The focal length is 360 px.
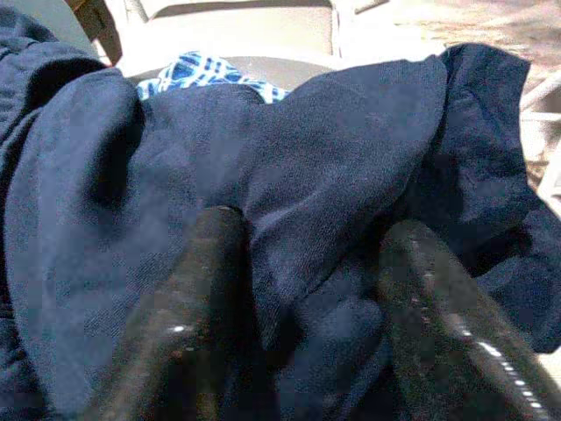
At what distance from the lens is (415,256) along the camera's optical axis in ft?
0.246

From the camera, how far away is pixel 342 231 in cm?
9.0

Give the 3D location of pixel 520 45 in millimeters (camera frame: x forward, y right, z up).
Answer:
(1180, 791, 557)

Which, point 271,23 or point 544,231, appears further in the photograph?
point 271,23

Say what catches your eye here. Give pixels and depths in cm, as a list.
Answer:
- navy garment [333,157]: 9.4 cm

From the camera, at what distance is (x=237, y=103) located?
0.371ft

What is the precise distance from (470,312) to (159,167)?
10.0 cm

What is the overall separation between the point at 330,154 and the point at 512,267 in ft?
0.240

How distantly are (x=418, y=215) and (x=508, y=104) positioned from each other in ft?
0.147

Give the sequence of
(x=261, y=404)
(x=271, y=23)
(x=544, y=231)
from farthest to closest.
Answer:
(x=271, y=23) → (x=544, y=231) → (x=261, y=404)

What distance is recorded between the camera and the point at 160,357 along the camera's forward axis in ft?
0.177

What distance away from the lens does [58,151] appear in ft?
0.439

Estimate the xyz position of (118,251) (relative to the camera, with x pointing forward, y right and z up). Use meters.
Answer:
(0.110, -0.052, -0.013)

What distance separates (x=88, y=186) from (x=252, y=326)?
72mm

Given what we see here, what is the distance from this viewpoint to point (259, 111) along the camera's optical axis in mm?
106

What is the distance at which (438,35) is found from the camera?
48.80 inches

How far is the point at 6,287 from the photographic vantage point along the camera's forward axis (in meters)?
0.145

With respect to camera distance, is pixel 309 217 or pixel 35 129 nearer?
pixel 309 217
